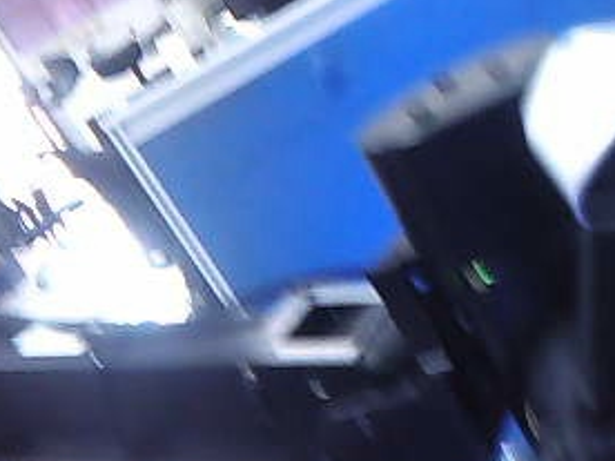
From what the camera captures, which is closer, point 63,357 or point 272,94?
point 63,357

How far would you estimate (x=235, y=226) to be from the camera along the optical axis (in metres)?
0.658

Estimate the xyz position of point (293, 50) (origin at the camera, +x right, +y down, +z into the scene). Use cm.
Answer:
(-0.9, -11.2, 63.5)

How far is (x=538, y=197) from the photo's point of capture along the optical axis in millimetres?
252

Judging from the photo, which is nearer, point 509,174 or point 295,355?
point 509,174

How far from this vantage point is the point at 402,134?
253 millimetres

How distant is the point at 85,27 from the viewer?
556.3 cm

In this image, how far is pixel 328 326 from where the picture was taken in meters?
0.313

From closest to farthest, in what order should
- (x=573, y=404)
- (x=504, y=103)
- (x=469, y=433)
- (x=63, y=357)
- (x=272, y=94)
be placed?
(x=573, y=404)
(x=504, y=103)
(x=469, y=433)
(x=63, y=357)
(x=272, y=94)

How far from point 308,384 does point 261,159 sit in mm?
357

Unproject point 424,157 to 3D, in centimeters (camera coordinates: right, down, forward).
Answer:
(2.9, -1.8, 24.9)

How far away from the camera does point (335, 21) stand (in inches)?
24.87

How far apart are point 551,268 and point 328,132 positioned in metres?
0.396

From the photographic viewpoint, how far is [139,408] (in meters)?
0.347

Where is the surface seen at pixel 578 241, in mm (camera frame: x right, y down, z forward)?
(50, 2, 182)

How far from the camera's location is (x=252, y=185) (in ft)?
2.138

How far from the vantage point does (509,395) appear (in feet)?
0.882

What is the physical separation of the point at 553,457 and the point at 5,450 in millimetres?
257

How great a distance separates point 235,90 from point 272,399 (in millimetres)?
356

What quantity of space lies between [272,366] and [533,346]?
86 mm

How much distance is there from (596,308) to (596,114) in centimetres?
4.6

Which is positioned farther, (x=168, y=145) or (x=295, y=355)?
(x=168, y=145)

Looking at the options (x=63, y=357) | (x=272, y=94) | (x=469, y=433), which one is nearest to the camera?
(x=469, y=433)
